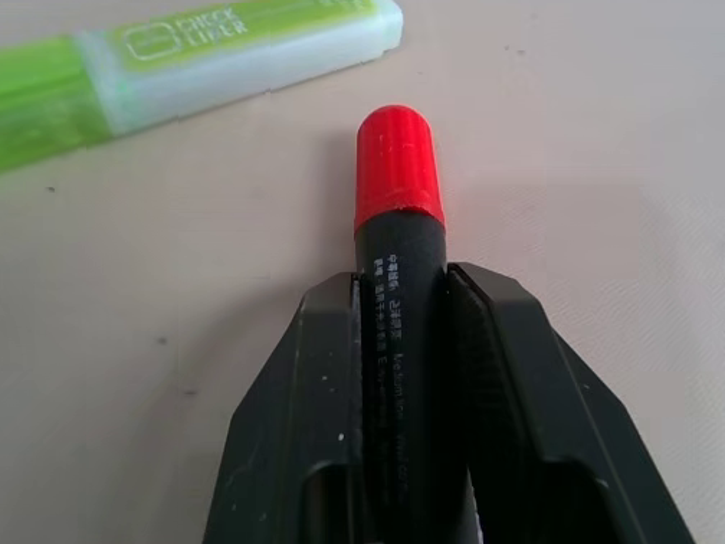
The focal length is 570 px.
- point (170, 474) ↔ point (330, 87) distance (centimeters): 9.4
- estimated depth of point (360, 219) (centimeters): 10.5
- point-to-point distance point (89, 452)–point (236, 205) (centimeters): 5.5
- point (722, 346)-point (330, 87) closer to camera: point (722, 346)
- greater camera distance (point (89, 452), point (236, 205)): point (236, 205)
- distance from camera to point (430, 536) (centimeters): 7.4
